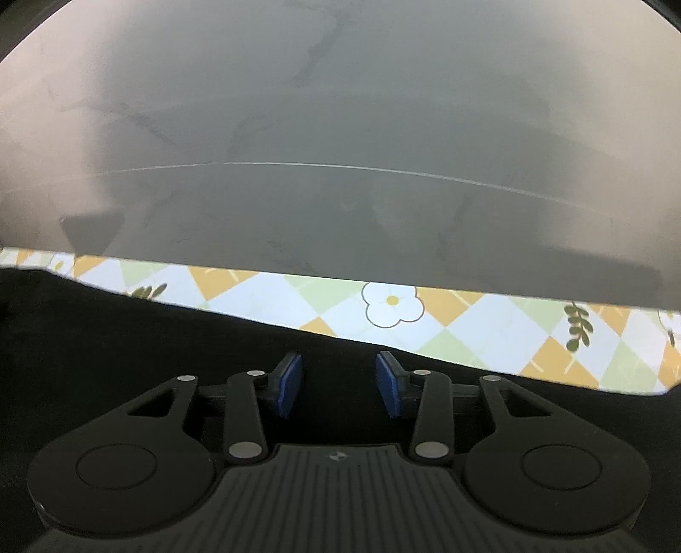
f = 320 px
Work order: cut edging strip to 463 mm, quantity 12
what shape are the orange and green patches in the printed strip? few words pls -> Diamonds
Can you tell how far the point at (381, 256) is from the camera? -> 426 millimeters.
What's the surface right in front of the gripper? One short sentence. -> It is a plain black surface that looks like cloth.
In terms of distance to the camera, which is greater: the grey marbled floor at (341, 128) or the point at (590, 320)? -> The grey marbled floor at (341, 128).
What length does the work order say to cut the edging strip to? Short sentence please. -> The edging strip should be cut to 463 mm.
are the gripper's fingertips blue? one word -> Yes
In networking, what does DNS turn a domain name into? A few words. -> An IP address
